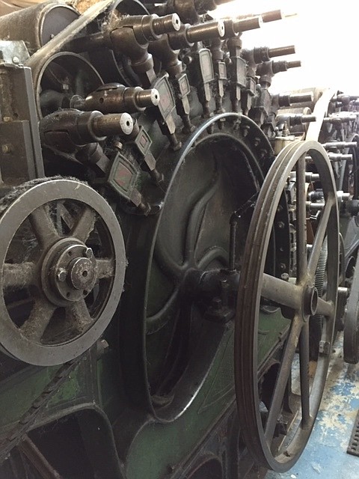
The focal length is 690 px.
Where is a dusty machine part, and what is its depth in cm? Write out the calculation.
Pixel: (296, 310)
Edge pixels: (271, 467), (303, 144)
Apparent size = √((303 − 271)² + (467 − 144)²) = 325 px
True size ≈ 99.1 cm
Depth = focal length × true size ÷ apparent size = 690 × 99.1 ÷ 325 = 210.4 cm
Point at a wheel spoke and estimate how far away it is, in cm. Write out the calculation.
Pixel: (283, 377)
Edge pixels: (267, 440), (298, 316)
Apparent size = √((298 − 267)² + (440 − 316)²) = 128 px
True size ≈ 39.1 cm
Depth = focal length × true size ÷ apparent size = 690 × 39.1 ÷ 128 = 210.8 cm
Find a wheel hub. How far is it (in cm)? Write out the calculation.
Pixel: (69, 272)
Edge pixels: (59, 304), (78, 239)
Apparent size = √((78 − 59)² + (304 − 239)²) = 68 px
True size ≈ 13.8 cm
Depth = focal length × true size ÷ apparent size = 690 × 13.8 ÷ 68 = 140.0 cm
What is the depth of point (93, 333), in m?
1.50
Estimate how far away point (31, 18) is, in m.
1.64
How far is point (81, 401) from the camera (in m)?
1.72
